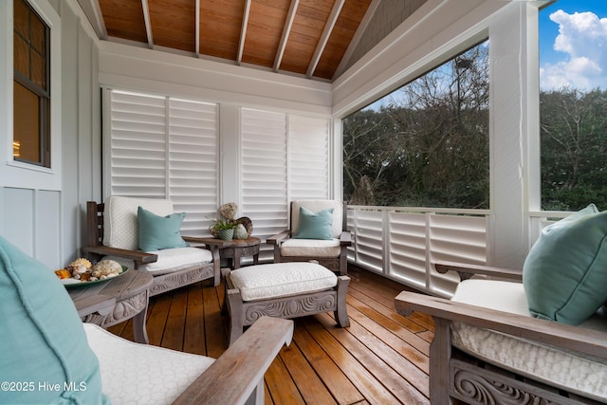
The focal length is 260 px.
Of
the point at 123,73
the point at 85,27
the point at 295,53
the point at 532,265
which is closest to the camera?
the point at 532,265

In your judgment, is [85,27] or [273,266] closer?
[273,266]

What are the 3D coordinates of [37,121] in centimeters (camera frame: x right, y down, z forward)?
(-187, -57, 181)

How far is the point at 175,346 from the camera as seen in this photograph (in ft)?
5.22

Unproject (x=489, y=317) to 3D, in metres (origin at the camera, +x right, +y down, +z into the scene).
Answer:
(0.65, 0.40, 0.90)

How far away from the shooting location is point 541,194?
66.3 inches

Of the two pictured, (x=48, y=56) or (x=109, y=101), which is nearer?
(x=48, y=56)

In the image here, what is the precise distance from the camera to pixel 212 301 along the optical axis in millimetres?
2338

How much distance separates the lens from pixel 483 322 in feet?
2.93

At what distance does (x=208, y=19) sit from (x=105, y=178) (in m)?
2.20

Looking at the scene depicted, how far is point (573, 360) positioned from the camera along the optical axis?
0.82 metres

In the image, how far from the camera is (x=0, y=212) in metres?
1.39

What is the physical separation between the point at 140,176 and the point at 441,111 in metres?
3.31

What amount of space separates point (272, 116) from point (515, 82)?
2.68 m

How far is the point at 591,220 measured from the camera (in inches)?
34.3

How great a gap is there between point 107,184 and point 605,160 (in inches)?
164

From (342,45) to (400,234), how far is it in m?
2.70

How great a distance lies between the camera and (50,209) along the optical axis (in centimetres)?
193

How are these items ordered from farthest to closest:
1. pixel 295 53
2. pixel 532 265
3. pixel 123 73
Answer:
pixel 295 53 → pixel 123 73 → pixel 532 265

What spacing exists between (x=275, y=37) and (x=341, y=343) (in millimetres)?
3546

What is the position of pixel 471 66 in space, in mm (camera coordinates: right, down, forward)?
(1423, -1146, 2180)

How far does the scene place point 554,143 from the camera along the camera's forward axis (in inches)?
65.0

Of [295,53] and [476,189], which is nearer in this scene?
[476,189]
